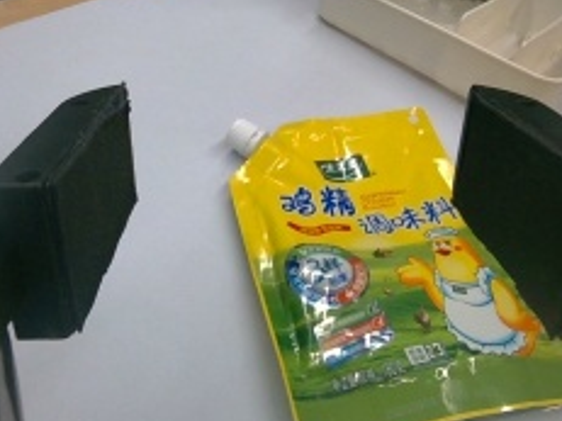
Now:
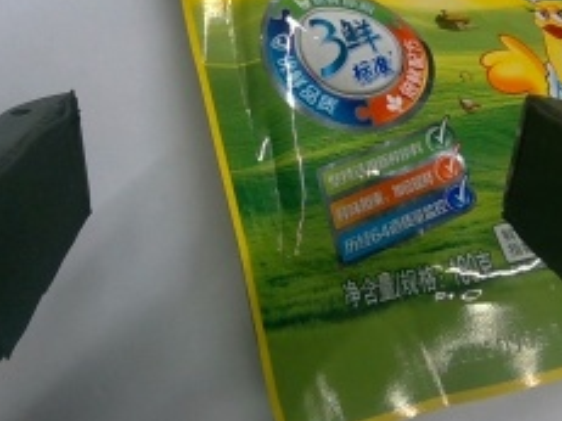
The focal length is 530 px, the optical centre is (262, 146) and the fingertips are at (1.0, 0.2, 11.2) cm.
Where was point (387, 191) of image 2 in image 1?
[349, 334]
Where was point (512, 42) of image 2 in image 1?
[414, 260]
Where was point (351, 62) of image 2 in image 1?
[327, 276]
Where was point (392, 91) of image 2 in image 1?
[348, 288]
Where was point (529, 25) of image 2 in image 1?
[427, 250]
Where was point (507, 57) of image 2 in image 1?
[411, 268]
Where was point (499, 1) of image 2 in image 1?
[412, 240]
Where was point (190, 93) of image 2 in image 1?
[252, 297]
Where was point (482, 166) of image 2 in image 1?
[397, 321]
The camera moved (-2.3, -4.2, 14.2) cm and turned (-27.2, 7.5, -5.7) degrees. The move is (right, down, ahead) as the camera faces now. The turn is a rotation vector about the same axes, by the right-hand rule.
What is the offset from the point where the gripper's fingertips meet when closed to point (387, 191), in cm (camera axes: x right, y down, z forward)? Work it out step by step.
Match in image 1: (349, 334)
Lens distortion: small
Without the rotation = (349, 334) rotated by (27.2, -7.5, 5.7) degrees = (269, 78)
Shift in x = 269 - 387 = -118 px
Pixels from centre = 269 - 262 = 7 px
Depth = (focal length · move right - pixels from centre · move ahead) / shift = (530 · (-2.3) - 7 · 14.2) / (-118) = (-1219 - 99.4) / (-118) = -1318.4 / (-118) = 11.2 cm
Right of the camera = (x - centre x) · depth / focal length = (387 - 262) · 11.2 / 530 = 2.6 cm
Down from the camera = (y - centre y) · depth / focal length = (191 - 146) · 11.2 / 530 = 1.0 cm
From the fingertips = (right, down, depth) - fingertips = (2.6, 1.0, 11.2) - (1.0, 0.2, 11.2) = (1.6, 0.8, 0.0) cm
Would closing now pinch that exact spot? yes
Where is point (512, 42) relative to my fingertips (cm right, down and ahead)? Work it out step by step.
Match in image 1: (414, 260)
Lens distortion: small
Without the rotation = (414, 260) rotated by (27.2, -7.5, 5.7) degrees = (342, 15)
Shift in x = 342 - 512 = -170 px
Pixels from centre = 342 - 262 = 80 px
Depth = (focal length · move right - pixels from centre · move ahead) / shift = (530 · (-2.3) - 80 · 14.2) / (-170) = (-1219 - 1136) / (-170) = -2355 / (-170) = 13.9 cm
Right of the camera = (x - centre x) · depth / focal length = (512 - 262) · 13.9 / 530 = 6.6 cm
Down from the camera = (y - centre y) · depth / focal length = (42 - 146) · 13.9 / 530 = -2.7 cm
From the fingertips = (right, down, depth) - fingertips = (6.6, -2.7, 13.9) - (1.0, 0.2, 11.2) = (5.6, -2.9, 2.7) cm
Would closing now pinch that exact spot? no
